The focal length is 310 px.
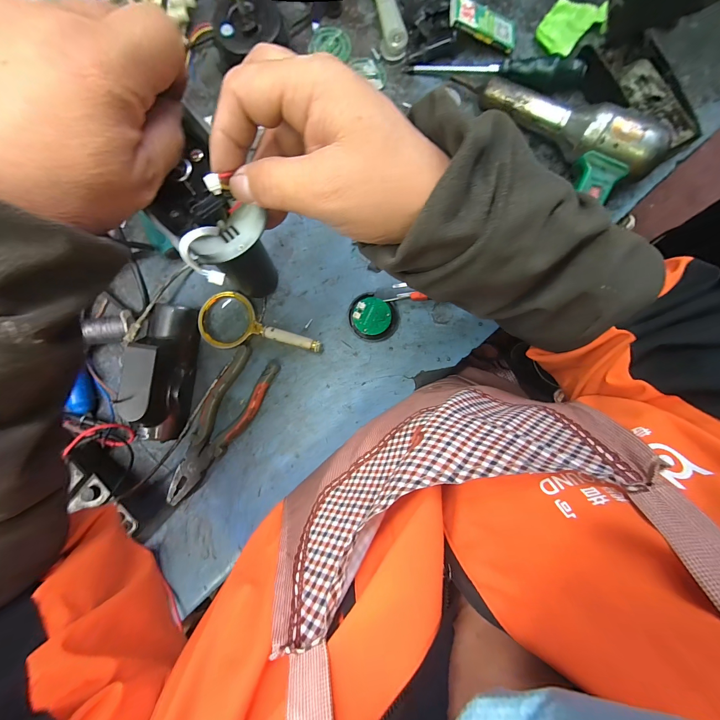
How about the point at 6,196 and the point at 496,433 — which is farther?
the point at 496,433

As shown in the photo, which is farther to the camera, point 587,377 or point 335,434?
point 335,434

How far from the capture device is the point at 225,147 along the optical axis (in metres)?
0.167

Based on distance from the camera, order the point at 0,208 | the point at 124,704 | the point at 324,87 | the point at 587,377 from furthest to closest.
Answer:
1. the point at 587,377
2. the point at 124,704
3. the point at 324,87
4. the point at 0,208

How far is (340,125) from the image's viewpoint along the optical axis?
0.145 meters

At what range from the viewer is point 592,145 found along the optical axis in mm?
341

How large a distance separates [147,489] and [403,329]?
0.362 meters

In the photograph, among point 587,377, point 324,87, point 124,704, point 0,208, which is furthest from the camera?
point 587,377

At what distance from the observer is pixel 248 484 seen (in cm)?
37.1

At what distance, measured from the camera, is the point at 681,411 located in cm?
18.8

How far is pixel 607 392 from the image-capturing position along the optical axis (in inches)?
9.06

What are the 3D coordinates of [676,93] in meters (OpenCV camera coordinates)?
(0.373, -0.314, 0.367)

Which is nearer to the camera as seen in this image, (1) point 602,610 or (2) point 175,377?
(1) point 602,610

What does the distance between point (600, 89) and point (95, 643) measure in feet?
2.287

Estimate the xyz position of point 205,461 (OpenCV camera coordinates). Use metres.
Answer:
(-0.179, 0.118, 0.362)

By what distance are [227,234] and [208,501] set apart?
1.027 ft

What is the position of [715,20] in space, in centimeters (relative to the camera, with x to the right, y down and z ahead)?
(46.7, -44.5, 40.8)

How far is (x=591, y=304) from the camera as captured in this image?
0.705 feet

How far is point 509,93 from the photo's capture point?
1.187ft

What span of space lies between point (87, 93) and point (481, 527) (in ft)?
0.856

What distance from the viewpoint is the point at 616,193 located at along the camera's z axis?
367 mm

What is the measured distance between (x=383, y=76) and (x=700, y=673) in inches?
22.15

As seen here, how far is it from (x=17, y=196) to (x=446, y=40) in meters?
0.490
